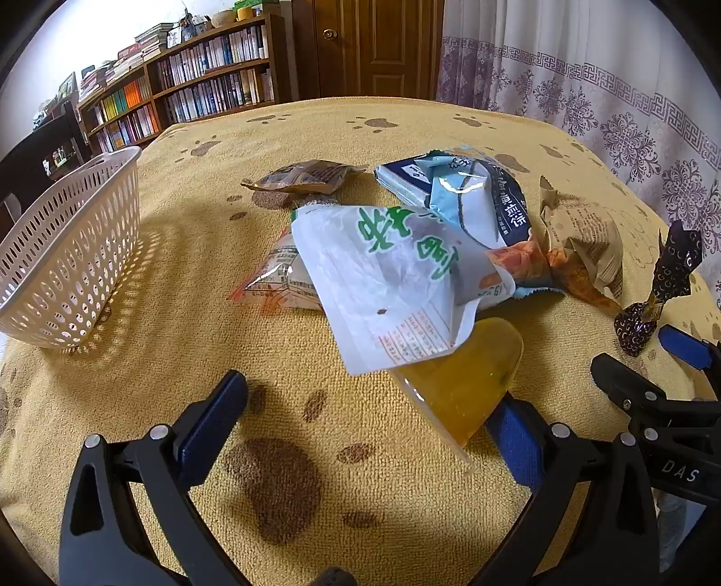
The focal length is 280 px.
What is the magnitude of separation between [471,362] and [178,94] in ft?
6.280

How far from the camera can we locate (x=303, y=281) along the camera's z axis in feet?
0.372

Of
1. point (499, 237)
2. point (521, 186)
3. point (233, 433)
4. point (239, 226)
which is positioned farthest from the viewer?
point (521, 186)

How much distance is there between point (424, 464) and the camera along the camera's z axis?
3.58 inches

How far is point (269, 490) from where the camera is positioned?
84 mm

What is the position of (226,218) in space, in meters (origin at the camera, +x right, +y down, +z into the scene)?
(-0.097, -0.056, 0.183)

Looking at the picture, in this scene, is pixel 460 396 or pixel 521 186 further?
pixel 521 186

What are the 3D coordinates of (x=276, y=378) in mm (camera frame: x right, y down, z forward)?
(-35, 36, 114)

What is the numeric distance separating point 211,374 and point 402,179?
6.68 inches

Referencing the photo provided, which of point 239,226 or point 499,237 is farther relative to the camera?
point 239,226

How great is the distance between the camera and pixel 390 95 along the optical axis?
1.289m

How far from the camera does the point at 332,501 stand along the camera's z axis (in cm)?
8.3

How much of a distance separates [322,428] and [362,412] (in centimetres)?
1.7

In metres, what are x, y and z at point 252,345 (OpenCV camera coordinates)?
(-0.050, 0.023, 0.123)

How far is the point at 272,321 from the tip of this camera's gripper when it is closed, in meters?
0.047

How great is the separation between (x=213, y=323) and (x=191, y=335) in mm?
14

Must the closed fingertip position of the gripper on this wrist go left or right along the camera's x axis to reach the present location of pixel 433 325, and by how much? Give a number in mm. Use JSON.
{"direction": "right", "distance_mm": 22}

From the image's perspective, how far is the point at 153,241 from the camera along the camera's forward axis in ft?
0.552

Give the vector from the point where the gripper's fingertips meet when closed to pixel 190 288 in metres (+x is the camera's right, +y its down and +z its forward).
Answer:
(-0.099, -0.039, 0.013)

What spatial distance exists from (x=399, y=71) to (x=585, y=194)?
1.475 meters

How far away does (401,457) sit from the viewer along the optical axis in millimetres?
93

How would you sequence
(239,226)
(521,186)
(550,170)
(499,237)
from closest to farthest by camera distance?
1. (499,237)
2. (239,226)
3. (521,186)
4. (550,170)

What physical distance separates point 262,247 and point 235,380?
0.299 feet

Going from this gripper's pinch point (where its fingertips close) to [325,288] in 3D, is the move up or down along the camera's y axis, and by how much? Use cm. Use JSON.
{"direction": "up", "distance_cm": 3.7}

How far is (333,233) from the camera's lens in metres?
0.107

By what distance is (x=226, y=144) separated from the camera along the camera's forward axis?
270 mm

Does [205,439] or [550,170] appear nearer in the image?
[205,439]
